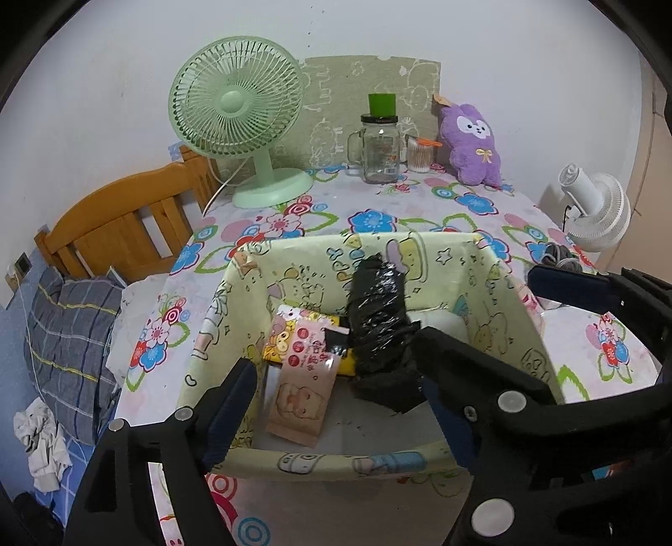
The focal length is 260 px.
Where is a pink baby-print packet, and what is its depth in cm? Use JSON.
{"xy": [303, 378], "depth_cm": 17.6}
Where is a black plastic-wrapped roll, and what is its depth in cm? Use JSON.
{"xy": [378, 319], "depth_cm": 17.0}
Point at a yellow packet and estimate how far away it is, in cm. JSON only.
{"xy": [287, 331], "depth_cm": 19.9}
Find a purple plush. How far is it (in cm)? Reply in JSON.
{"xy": [475, 147], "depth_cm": 43.5}
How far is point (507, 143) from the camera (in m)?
0.53
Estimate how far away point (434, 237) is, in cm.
18.2
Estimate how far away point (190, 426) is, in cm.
6.4
